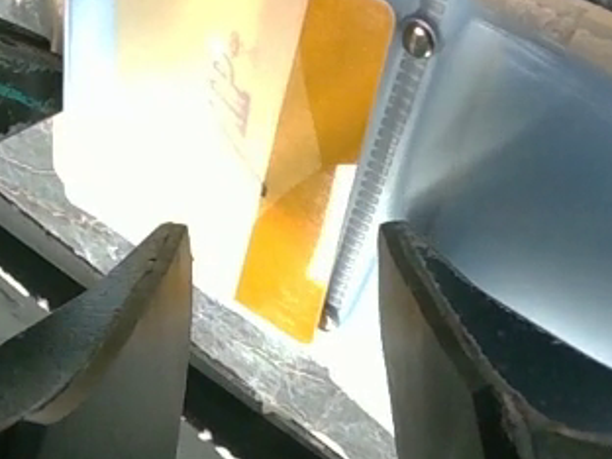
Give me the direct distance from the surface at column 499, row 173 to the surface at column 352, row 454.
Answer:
10.1 cm
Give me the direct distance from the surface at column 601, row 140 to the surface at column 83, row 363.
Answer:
7.7 cm
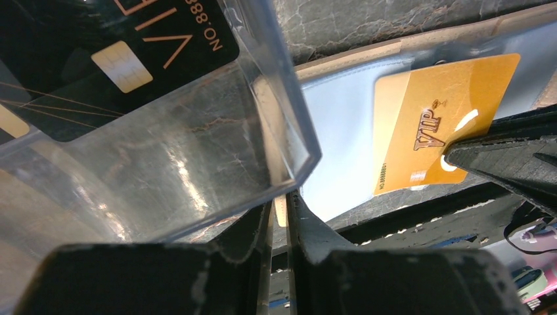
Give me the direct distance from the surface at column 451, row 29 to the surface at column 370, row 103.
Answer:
4.1 cm
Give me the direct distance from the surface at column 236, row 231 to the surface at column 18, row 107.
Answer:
6.3 cm
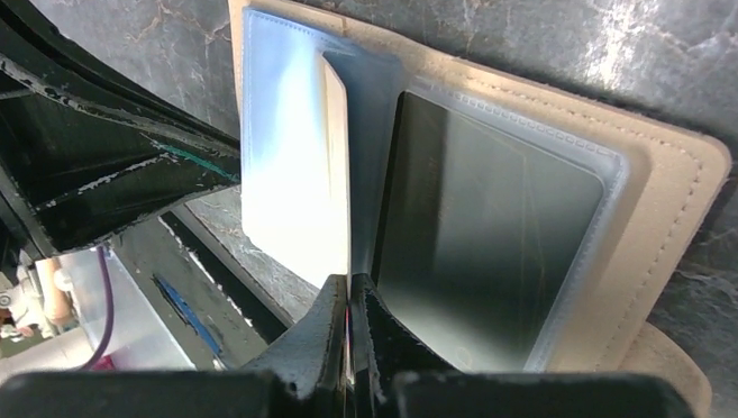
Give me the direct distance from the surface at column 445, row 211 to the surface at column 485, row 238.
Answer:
1.4 cm
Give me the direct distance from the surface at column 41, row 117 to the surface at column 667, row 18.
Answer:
17.1 cm
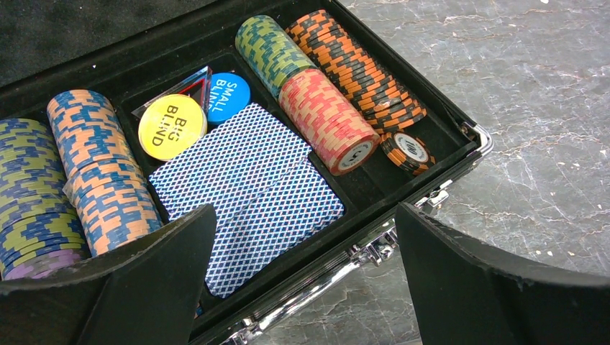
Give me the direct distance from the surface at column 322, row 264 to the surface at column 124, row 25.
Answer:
22.3 cm
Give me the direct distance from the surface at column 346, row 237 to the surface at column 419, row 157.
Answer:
7.7 cm
